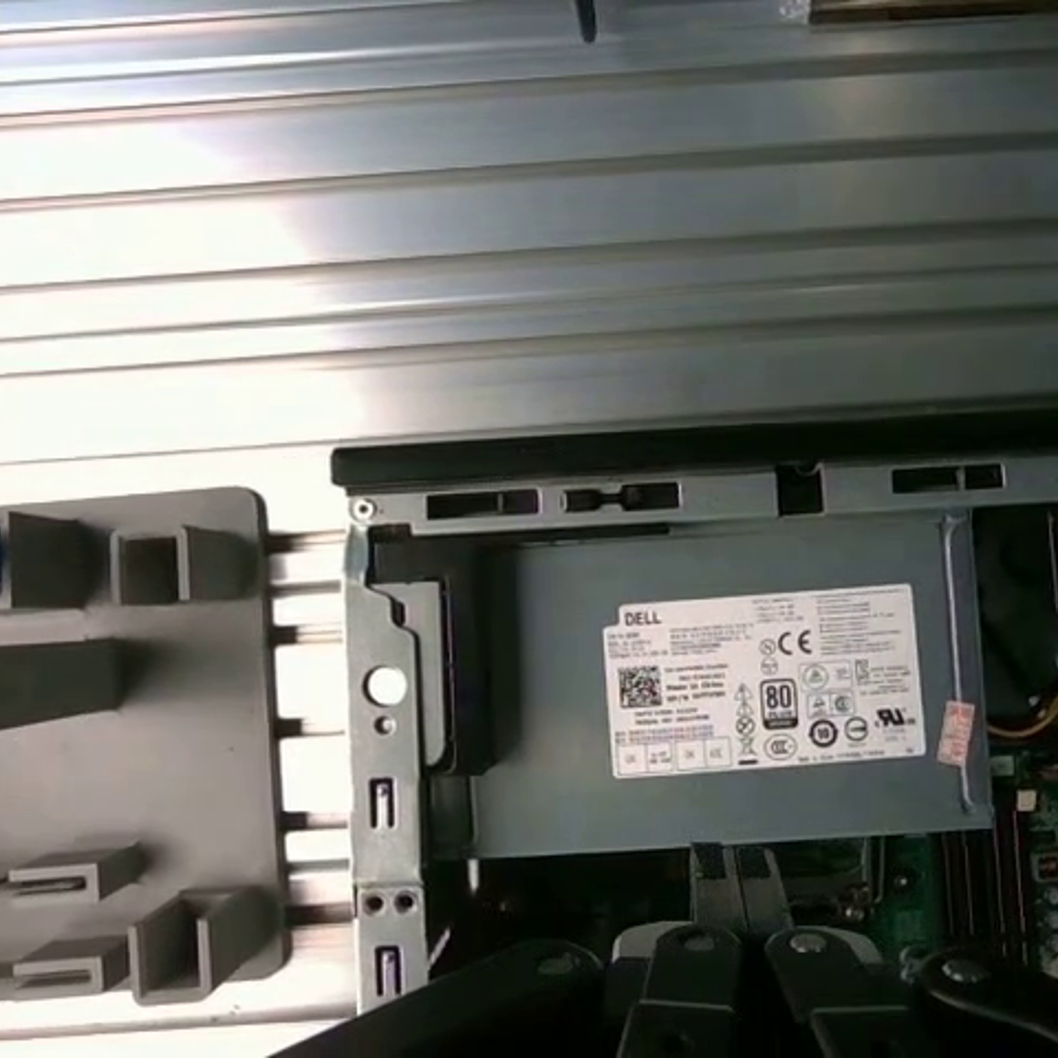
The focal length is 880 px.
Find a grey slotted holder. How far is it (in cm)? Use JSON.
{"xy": [131, 752], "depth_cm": 36.6}
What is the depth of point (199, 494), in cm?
37.4
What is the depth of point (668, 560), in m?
0.218
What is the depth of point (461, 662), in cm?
20.7
